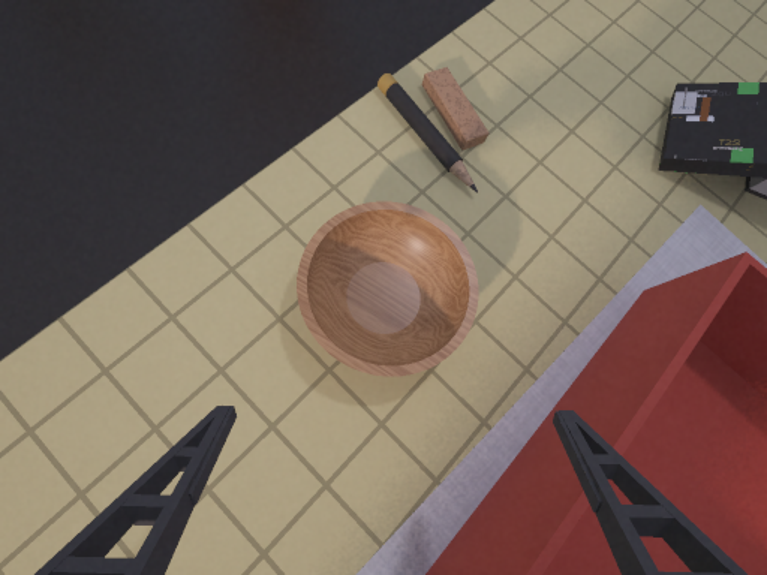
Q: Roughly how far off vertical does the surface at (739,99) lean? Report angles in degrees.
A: 63
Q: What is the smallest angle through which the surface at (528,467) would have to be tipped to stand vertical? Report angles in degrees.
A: 0
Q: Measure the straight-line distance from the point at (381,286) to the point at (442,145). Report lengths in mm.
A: 102
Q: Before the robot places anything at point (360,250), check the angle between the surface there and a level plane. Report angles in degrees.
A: 39
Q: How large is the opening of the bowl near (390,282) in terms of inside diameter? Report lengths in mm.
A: 83
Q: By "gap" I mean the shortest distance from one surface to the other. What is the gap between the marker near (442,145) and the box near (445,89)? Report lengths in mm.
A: 9
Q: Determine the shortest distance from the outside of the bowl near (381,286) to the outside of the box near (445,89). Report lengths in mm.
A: 75
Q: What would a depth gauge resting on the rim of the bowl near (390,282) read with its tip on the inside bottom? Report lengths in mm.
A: 27
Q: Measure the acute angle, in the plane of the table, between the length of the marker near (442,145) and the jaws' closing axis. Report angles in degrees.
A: 53
